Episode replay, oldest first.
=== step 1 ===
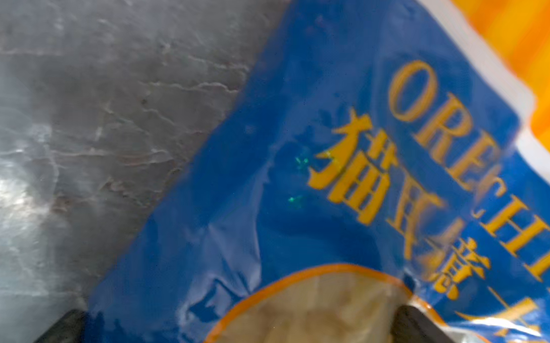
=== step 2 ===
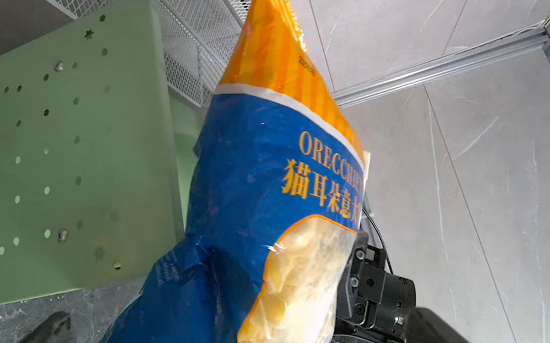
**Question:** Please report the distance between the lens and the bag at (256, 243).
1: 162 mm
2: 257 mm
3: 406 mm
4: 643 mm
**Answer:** 1

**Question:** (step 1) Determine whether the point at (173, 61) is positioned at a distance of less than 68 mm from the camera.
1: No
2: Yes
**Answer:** 1

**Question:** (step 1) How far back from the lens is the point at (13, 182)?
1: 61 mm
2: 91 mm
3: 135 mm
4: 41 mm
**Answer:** 2

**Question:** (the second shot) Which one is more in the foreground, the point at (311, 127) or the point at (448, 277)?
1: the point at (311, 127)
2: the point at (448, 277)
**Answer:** 1

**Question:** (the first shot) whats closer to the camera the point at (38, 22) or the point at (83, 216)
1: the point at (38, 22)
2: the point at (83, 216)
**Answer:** 1

